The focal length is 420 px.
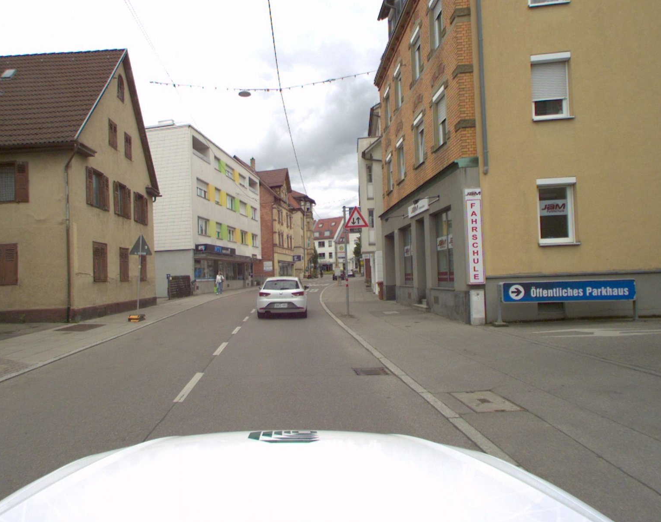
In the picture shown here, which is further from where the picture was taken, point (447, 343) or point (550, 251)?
point (550, 251)

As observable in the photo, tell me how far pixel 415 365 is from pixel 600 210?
781 centimetres

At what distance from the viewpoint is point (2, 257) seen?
41.6 feet

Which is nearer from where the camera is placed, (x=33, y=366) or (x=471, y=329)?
(x=33, y=366)

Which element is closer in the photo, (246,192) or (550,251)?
(550,251)

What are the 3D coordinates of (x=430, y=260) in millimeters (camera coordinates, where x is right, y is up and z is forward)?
(3197, 21, 14468)

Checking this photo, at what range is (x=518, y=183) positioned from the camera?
38.8ft

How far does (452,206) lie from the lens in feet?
40.8

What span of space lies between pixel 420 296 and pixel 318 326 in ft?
16.9

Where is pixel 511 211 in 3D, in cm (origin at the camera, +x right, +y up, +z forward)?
(466, 127, 1181)

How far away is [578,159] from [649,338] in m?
5.26

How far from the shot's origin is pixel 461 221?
1187cm

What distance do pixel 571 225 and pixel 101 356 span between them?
11.8 meters

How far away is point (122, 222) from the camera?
1700 cm

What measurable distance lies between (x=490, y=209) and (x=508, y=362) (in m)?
5.81

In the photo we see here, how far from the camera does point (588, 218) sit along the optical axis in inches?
463

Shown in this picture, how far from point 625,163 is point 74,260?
1604 cm

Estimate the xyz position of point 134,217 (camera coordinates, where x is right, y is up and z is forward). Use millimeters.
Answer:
(-9052, 2000, 18414)

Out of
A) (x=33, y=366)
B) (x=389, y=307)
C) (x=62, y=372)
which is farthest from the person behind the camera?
(x=389, y=307)

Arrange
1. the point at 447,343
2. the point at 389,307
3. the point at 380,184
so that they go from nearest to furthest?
the point at 447,343 < the point at 389,307 < the point at 380,184

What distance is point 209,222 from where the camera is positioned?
34267 mm

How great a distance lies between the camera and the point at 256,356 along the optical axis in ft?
25.3

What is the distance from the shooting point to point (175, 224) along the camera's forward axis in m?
30.8
